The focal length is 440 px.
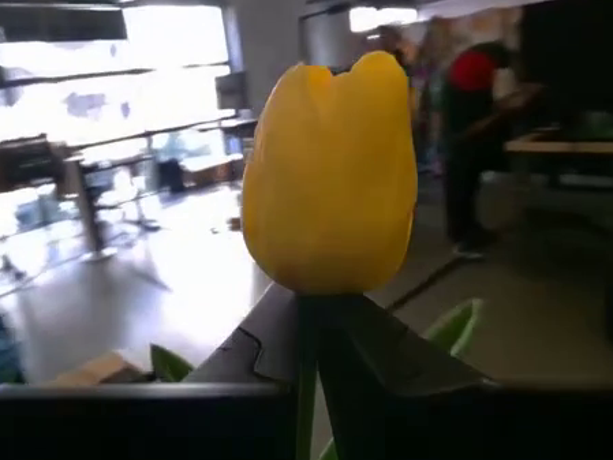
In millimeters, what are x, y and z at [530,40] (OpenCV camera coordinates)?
(1434, -1223, 2903)

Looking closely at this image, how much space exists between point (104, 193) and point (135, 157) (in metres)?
0.49

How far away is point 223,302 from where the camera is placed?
2852 mm

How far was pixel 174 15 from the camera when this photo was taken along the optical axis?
4534mm

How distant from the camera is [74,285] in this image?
3366 millimetres

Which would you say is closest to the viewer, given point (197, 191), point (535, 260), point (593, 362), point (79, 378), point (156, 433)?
point (156, 433)

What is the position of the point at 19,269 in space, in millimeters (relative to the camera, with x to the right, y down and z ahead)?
(-2522, 349, 3689)

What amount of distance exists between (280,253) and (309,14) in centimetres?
469.7

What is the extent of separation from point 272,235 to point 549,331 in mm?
2493

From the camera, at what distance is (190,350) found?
2354 millimetres

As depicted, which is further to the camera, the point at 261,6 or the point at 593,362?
the point at 261,6

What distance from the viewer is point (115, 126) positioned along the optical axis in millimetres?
4325

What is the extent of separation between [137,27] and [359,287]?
5087 mm

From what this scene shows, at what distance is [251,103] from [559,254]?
3006 mm

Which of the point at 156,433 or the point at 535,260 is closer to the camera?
the point at 156,433

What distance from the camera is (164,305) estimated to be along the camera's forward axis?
9.513ft

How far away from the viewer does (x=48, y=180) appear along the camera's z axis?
369.0 cm

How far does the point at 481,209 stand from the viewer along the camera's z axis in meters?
3.27

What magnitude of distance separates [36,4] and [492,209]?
439.2 cm

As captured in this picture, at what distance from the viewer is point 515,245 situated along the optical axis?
10.434 ft

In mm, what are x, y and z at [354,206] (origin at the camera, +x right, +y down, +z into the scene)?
(9, -4, 84)

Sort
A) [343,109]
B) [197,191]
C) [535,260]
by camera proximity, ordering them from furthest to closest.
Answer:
[197,191], [535,260], [343,109]

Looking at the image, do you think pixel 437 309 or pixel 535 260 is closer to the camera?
pixel 437 309
